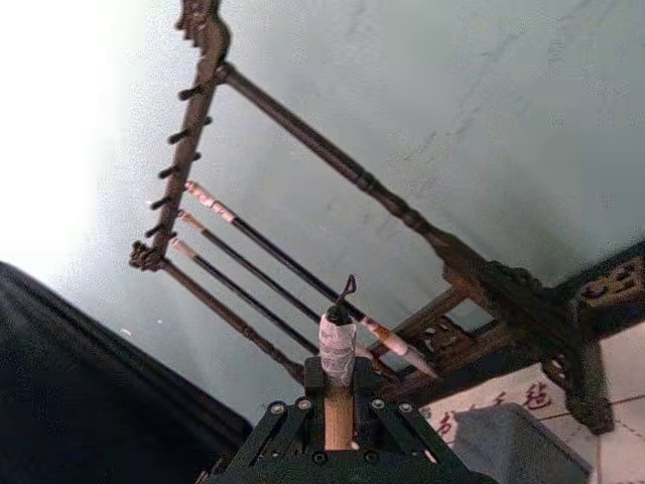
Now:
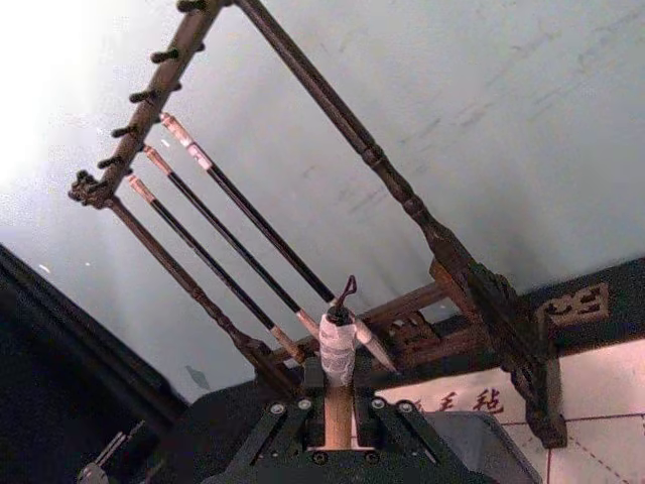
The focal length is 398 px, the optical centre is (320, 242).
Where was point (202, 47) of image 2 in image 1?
[208, 121]
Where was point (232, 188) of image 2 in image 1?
[255, 233]
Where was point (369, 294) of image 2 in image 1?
[412, 308]
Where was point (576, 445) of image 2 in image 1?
[624, 427]
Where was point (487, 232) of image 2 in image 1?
[508, 228]
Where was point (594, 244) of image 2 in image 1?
[619, 220]
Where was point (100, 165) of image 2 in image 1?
[147, 234]
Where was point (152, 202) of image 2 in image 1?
[194, 257]
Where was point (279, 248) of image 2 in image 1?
[306, 279]
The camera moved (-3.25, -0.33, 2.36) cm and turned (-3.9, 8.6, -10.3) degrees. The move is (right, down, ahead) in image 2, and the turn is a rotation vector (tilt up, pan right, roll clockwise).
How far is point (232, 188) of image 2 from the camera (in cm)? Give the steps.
Match in image 1: (255, 233)
Lens distortion: small
Without the rotation = (255, 233) rotated by (3.9, -8.6, 10.3) degrees = (197, 188)
Shift in x = 197 - 232 = -35 px
Pixels from centre = 197 - 320 = -123 px
Depth = (focal length * move right - pixels from centre * move ahead) / shift = (398 * (-3.25) - (-123) * 2.36) / (-35) = (-1293.5 - (-290.28)) / (-35) = -1003.22 / (-35) = 28.7 cm
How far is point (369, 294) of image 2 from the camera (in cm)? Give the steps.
Match in image 1: (412, 308)
Lens distortion: small
Without the rotation = (412, 308) rotated by (3.9, -8.6, 10.3) degrees = (340, 289)
Shift in x = 340 - 369 = -29 px
Pixels from centre = 340 - 320 = 20 px
Depth = (focal length * move right - pixels from centre * move ahead) / shift = (398 * (-3.25) - 20 * 2.36) / (-29) = (-1293.5 - 47.2) / (-29) = -1340.7 / (-29) = 46.2 cm
